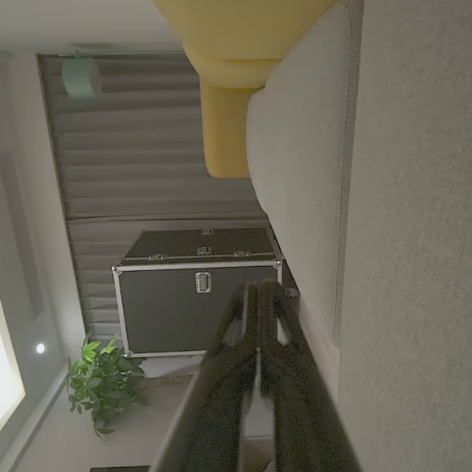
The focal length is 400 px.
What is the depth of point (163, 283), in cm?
279.4
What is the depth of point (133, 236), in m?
3.813
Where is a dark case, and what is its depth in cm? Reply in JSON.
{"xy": [198, 304], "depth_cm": 285.9}
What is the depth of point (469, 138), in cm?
18.4
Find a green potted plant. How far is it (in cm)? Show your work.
Position in the image: (100, 380)
Edges: (78, 358), (130, 408)
Apparent size = sqrt((130 - 78)^2 + (408 - 358)^2) = 72 px
Physical size: about 62.4 cm
Distance = focal length * physical size / apparent size = 400 * 62.4 / 72 = 346.7 cm
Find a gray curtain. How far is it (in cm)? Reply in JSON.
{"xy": [141, 157], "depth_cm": 357.5}
